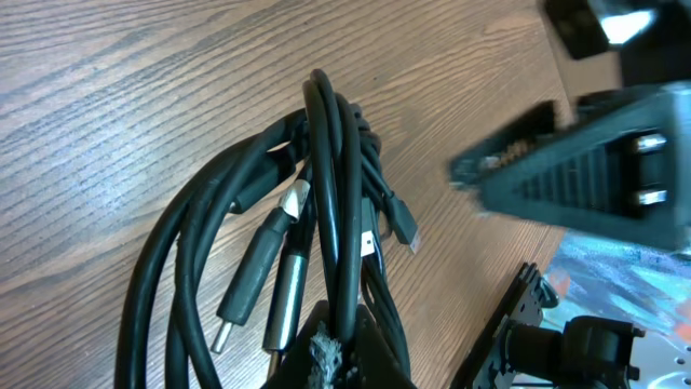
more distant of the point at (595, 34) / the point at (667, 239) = The point at (595, 34)
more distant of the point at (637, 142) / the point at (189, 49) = The point at (189, 49)
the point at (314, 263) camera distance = 329 mm
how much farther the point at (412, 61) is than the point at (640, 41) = 299 mm
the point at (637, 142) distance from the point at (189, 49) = 304 mm
